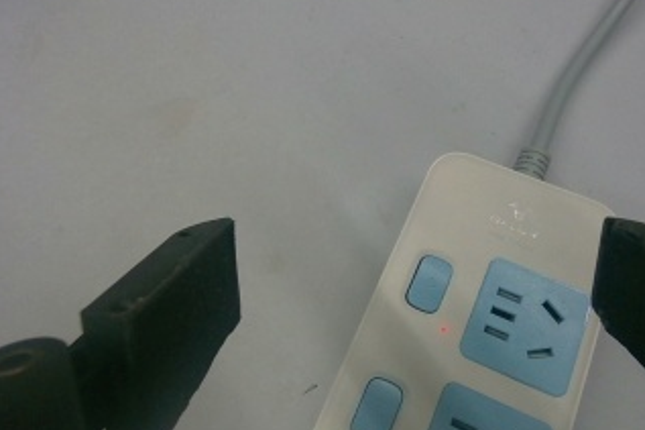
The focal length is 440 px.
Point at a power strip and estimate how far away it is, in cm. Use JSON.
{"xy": [460, 382], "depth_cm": 13.2}
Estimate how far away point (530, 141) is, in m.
0.188
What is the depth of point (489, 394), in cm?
13.1
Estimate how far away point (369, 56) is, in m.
0.206
